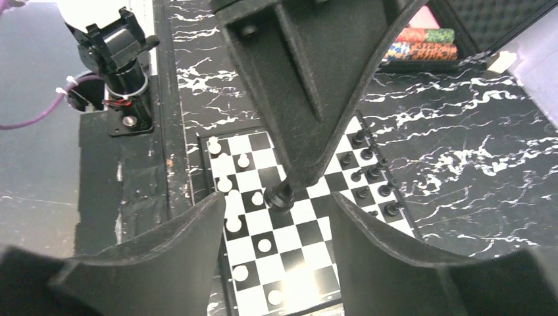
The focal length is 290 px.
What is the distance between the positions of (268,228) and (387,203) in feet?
0.595

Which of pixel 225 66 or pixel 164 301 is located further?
pixel 225 66

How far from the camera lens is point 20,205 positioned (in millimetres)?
386

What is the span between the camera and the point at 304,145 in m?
0.122

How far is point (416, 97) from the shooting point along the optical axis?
0.558 metres

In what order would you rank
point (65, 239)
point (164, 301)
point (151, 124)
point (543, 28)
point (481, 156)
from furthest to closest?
point (543, 28)
point (481, 156)
point (151, 124)
point (65, 239)
point (164, 301)

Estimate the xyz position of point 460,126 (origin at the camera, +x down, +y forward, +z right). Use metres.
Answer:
(-0.065, 0.534, 0.343)

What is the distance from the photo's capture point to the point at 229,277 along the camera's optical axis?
0.355 meters

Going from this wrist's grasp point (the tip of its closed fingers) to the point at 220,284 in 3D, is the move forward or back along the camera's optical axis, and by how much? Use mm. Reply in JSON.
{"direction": "forward", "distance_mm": 210}

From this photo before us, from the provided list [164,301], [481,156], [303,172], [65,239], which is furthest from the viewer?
[481,156]

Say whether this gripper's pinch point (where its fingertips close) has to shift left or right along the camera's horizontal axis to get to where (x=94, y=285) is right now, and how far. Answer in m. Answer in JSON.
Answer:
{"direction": "left", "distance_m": 0.030}

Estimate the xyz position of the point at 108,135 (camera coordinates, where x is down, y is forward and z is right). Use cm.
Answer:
(-4.1, 45.0, -27.3)

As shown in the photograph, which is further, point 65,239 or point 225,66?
point 225,66

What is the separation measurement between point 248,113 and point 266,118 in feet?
1.288

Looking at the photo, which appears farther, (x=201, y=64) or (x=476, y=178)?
(x=201, y=64)

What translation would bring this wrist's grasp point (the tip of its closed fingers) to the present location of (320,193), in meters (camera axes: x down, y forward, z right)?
(0.028, 0.272, 0.063)

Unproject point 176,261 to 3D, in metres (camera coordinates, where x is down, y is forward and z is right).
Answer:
(0.027, 0.077, -0.028)

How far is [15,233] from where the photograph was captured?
36.9 centimetres

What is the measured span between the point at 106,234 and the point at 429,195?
1.583 ft

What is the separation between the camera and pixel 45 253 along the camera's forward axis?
360mm

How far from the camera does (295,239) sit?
0.385 m

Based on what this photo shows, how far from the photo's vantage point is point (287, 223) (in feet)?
1.293

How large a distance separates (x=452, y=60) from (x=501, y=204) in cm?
29.9

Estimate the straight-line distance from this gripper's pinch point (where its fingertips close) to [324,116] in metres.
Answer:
0.054

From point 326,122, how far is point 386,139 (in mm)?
420

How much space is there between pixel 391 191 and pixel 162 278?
1.365ft

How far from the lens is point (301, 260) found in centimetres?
37.2
